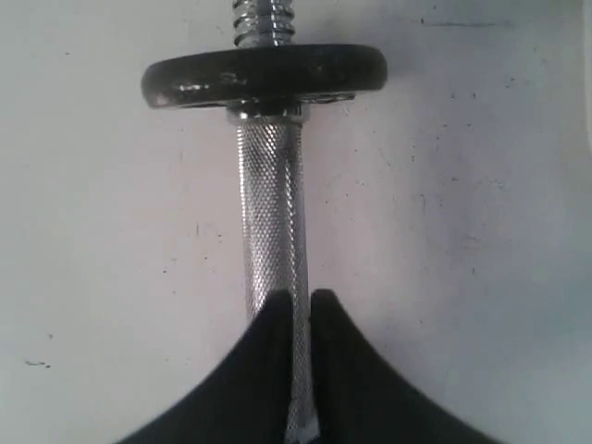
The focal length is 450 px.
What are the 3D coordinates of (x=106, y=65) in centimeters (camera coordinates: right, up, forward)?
(-9.5, 6.9, 23.2)

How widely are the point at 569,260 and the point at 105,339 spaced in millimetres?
227

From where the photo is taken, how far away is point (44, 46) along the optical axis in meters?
0.235

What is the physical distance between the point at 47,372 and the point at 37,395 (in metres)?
0.014

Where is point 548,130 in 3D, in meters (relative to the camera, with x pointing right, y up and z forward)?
(0.116, 0.032, 0.210)

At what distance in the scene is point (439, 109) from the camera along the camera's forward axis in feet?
0.711

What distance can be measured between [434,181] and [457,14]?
79mm

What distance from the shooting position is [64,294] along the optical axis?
0.235 m

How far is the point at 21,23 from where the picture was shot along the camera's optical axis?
0.236 meters

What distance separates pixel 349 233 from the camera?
0.731ft

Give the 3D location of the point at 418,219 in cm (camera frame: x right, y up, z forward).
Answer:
(6.0, -0.9, 22.0)

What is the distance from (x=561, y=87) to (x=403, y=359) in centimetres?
14.6

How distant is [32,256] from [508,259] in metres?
0.236

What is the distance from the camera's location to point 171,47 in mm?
229

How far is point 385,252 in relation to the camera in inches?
8.73

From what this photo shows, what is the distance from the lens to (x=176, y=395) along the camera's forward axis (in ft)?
0.762

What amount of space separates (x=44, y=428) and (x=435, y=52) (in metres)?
0.273

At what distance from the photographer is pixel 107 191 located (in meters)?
0.233
